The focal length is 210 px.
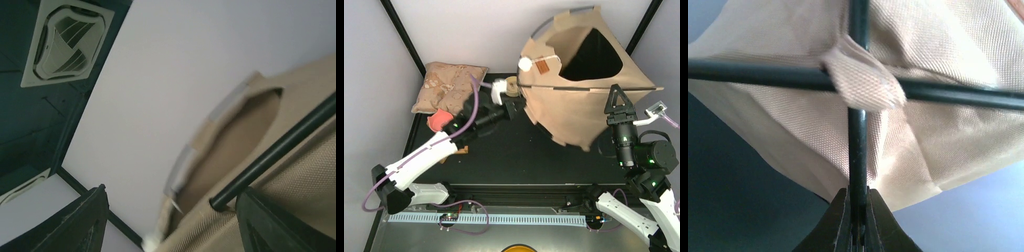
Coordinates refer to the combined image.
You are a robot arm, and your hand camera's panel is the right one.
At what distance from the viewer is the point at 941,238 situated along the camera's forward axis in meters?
0.664

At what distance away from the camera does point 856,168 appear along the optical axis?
3.29 inches

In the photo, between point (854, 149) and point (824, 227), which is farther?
point (854, 149)

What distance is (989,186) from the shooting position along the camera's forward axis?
22.75 inches

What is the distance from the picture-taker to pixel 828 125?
0.098 m

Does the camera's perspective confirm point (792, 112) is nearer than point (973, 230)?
Yes

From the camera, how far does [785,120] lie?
101 millimetres

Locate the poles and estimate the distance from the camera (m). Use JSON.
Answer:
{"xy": [857, 141], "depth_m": 0.081}

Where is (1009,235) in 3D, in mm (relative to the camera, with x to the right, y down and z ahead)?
(428, 302, 571)

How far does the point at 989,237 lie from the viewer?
595 mm

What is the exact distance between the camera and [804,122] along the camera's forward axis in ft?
0.327

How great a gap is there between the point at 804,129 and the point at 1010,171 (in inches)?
25.06

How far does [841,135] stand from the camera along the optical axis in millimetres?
97

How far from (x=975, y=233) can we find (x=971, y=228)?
0.053 ft

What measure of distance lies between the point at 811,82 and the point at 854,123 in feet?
0.071

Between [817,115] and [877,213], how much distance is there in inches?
2.07

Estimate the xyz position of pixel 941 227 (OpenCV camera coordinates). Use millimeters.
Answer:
(275, 324, 658)

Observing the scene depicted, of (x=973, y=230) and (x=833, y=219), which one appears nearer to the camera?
(x=833, y=219)
